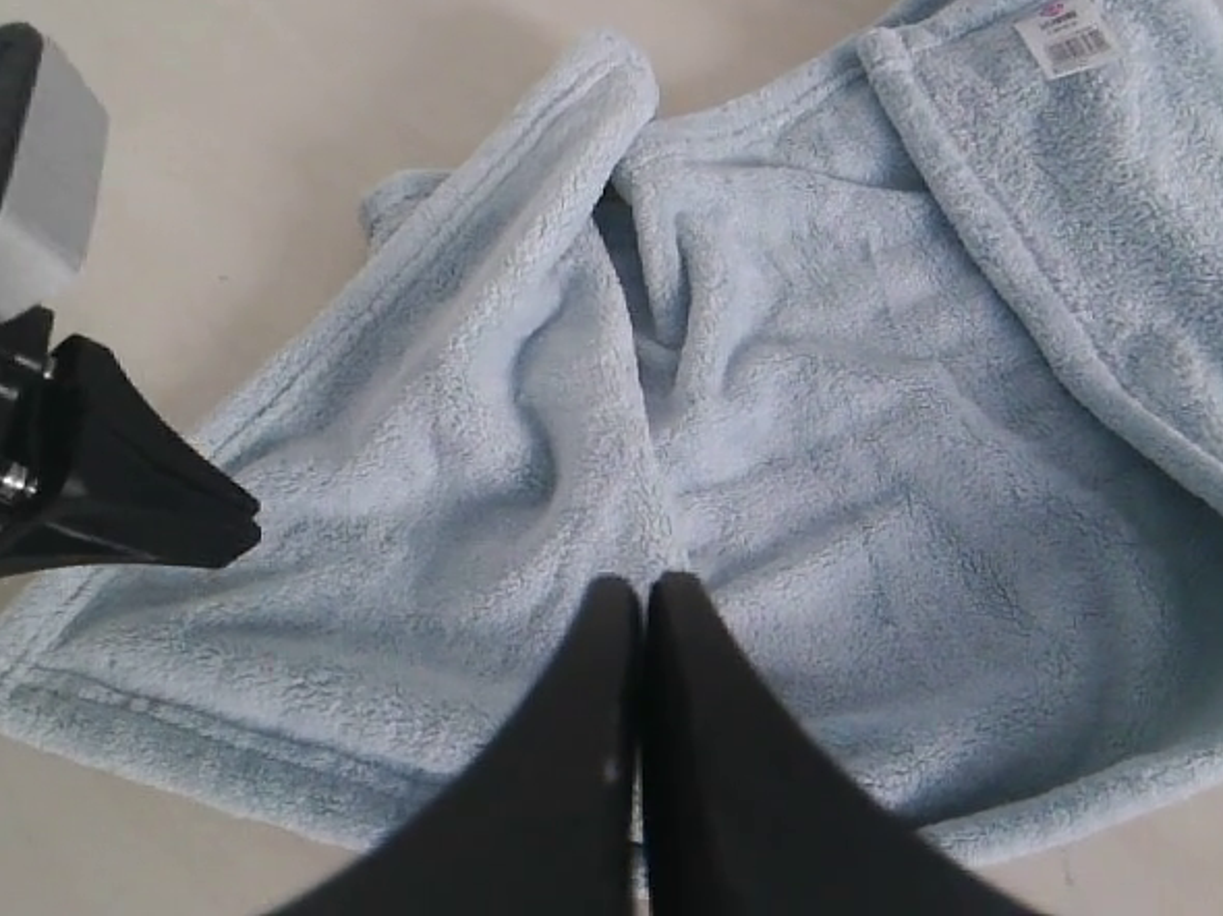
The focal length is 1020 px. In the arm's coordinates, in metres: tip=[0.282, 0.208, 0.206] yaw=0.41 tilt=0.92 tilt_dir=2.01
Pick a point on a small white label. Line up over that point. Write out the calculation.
Small white label: pixel (1070, 30)
Spot straight below the gripper: (649, 873)
Gap right in the image ≈ 0.169 m
Gap up in the image ≈ 0.310 m
Image right, in the arm's axes = (cos(yaw), sin(yaw)) = (cos(0.41), sin(0.41)) = (0.917, 0.399)
Image up, in the arm's axes = (-sin(yaw), cos(yaw)) = (-0.399, 0.917)
Move = gap right × image right + gap up × image up = 0.169 × (0.917, 0.399) + 0.310 × (-0.399, 0.917) = (0.031, 0.352) m
New position = tip + move = (0.282, 0.208) + (0.031, 0.352) = (0.313, 0.560) m
Length of the move = √(0.031² + 0.352²) = 0.353 m
Lined up before the move (within 0.02 m)? 0.353 ≥ 0.02, so no
